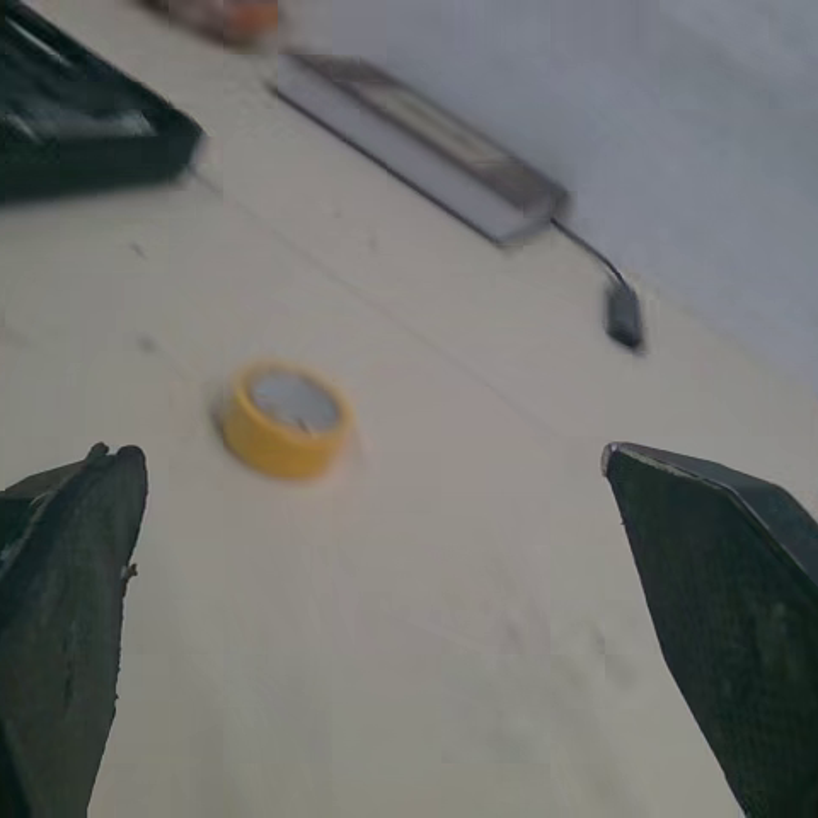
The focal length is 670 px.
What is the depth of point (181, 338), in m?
0.272
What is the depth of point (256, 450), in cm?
23.4
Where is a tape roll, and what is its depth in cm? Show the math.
Location: (285, 418)
Opposite edges: (229, 400), (343, 442)
Size in the image = sqrt((343 - 229)**2 + (442 - 400)**2) = 121 px
Real size ~ 4.3 cm
Depth = focal length * real size / size in the image = 670 * 4.3 / 121 = 23.8 cm
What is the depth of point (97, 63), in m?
0.388
